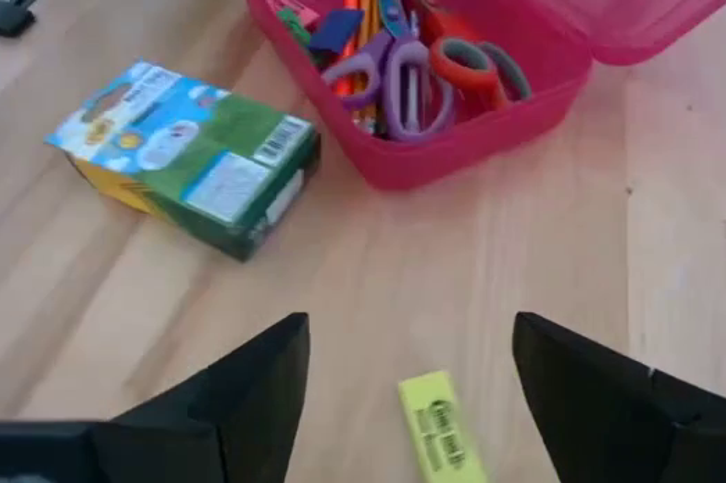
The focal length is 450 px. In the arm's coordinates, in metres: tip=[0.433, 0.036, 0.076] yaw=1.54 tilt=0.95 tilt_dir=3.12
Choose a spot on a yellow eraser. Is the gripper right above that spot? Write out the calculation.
Yellow eraser: at (450, 462)
Where the gripper would land: (395, 411)
Gap right in the image ≈ 0.019 m
Gap up in the image ≈ -0.019 m
Image right, in the arm's axes = (cos(yaw), sin(yaw)) = (cos(1.54), sin(1.54)) = (0.031, 1.000)
Image up, in the arm's axes = (-sin(yaw), cos(yaw)) = (-1.000, 0.031)
Move = gap right × image right + gap up × image up = 0.019 × (0.031, 1.000) + (-0.019) × (-1.000, 0.031) = (0.020, 0.018) m
New position = tip + move = (0.433, 0.036) + (0.020, 0.018) = (0.453, 0.054) m
Length of the move = √(0.020² + 0.018²) = 0.027 m
Lined up (within 0.02 m)? 0.027 ≥ 0.02, so no
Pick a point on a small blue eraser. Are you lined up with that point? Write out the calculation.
Small blue eraser: at (339, 27)
Where the gripper would land: (395, 411)
Gap right in the image ≈ -0.029 m
Gap up in the image ≈ 0.227 m
Image right, in the arm's axes = (cos(yaw), sin(yaw)) = (cos(1.54), sin(1.54)) = (0.031, 1.000)
Image up, in the arm's axes = (-sin(yaw), cos(yaw)) = (-1.000, 0.031)
Move = gap right × image right + gap up × image up = -0.029 × (0.031, 1.000) + 0.227 × (-1.000, 0.031) = (-0.228, -0.022) m
New position = tip + move = (0.433, 0.036) + (-0.228, -0.022) = (0.205, 0.014) m
Length of the move = √((-0.228)² + (-0.022)²) = 0.229 m
Lined up (within 0.02 m)? 0.229 ≥ 0.02, so no
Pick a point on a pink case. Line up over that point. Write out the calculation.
Pink case: at (557, 34)
Where the gripper would land: (395, 411)
Gap right in the image ≈ 0.095 m
Gap up in the image ≈ 0.194 m
Image right, in the arm's axes = (cos(yaw), sin(yaw)) = (cos(1.54), sin(1.54)) = (0.031, 1.000)
Image up, in the arm's axes = (-sin(yaw), cos(yaw)) = (-1.000, 0.031)
Move = gap right × image right + gap up × image up = 0.095 × (0.031, 1.000) + 0.194 × (-1.000, 0.031) = (-0.191, 0.101) m
New position = tip + move = (0.433, 0.036) + (-0.191, 0.101) = (0.242, 0.137) m
Length of the move = √((-0.191)² + 0.101²) = 0.216 m
Lined up before moving (within 0.02 m)? 0.216 ≥ 0.02, so no
